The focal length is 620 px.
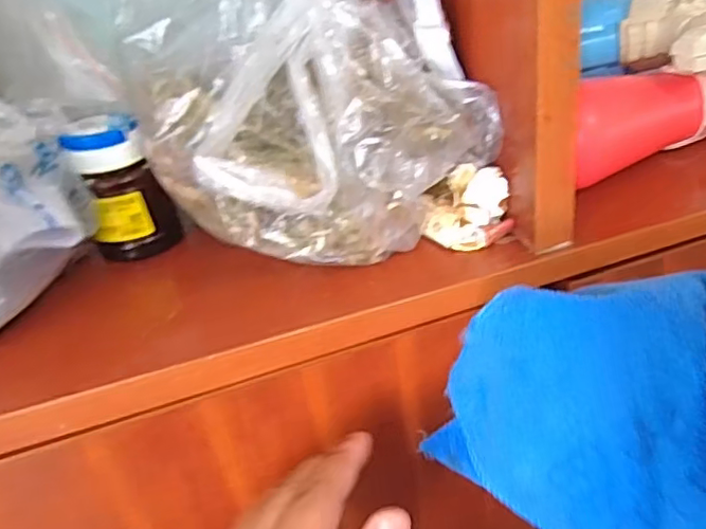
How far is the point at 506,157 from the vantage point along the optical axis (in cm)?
34.2

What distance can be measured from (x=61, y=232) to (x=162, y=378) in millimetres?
84

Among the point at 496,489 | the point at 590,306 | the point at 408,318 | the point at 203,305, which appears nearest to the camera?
the point at 590,306

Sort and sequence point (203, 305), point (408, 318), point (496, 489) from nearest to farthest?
point (496, 489)
point (408, 318)
point (203, 305)

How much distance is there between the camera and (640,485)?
8.98 inches

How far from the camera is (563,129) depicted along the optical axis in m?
0.297

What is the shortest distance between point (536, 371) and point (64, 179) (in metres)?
0.259

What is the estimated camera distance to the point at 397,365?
0.352m

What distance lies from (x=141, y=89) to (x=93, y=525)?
0.226m

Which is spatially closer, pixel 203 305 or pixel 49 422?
pixel 49 422

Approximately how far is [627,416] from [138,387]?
0.213 m

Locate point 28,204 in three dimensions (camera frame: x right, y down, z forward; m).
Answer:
(-0.138, -0.025, 0.317)

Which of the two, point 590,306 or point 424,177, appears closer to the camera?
point 590,306

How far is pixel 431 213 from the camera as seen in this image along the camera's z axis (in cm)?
34.9

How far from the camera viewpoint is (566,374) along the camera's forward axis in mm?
233

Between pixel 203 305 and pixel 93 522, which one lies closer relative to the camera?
pixel 93 522

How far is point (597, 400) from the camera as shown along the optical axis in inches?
9.07

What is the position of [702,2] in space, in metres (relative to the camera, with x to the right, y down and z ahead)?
(0.246, -0.185, 0.401)

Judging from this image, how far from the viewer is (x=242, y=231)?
33.8cm

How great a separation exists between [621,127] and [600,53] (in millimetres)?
87

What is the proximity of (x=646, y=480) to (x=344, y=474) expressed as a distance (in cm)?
13.6

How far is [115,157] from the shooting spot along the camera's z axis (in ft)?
1.180

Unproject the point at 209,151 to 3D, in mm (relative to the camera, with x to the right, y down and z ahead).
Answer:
(-57, -47, 287)
